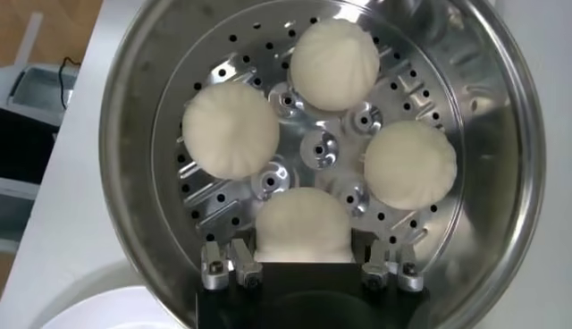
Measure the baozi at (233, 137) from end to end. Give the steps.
Real size: about 7.1 cm
Opposite edges: (215, 84), (246, 176)
Size in the image = sqrt((246 - 215)^2 + (176 - 84)^2) = 97 px
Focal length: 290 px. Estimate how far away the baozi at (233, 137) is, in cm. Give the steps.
Depth = focal length * real size / size in the image = 290 * 7.1 / 97 = 21.2 cm
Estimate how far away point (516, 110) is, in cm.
20.4
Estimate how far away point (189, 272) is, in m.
0.224
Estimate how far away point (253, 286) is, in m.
0.148
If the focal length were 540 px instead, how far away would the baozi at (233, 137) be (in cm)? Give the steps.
Depth = focal length * real size / size in the image = 540 * 7.1 / 97 = 39.5 cm
